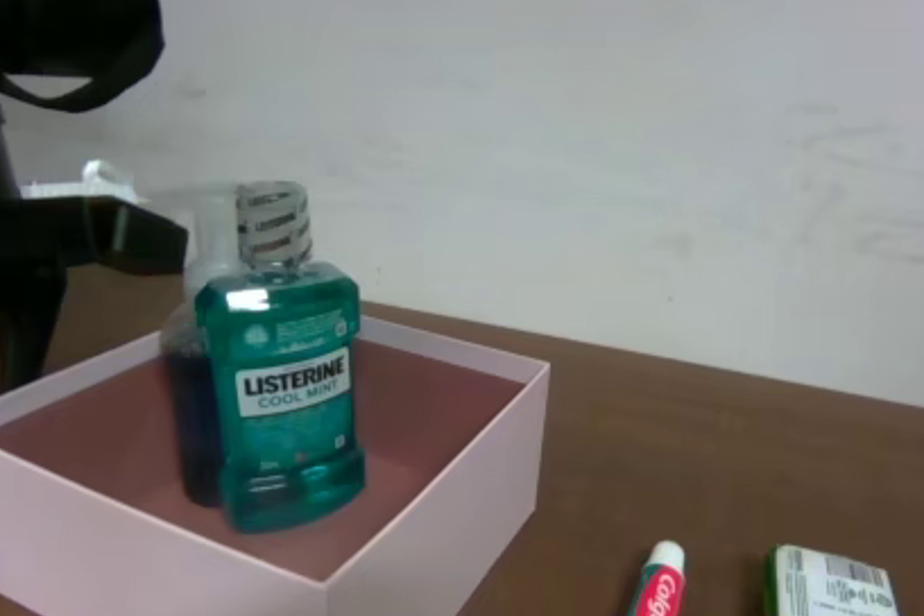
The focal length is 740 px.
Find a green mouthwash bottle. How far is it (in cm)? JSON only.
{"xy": [277, 311], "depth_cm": 33.4}
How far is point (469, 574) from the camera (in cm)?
34.6
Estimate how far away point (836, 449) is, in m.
0.51
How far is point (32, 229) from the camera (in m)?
0.29
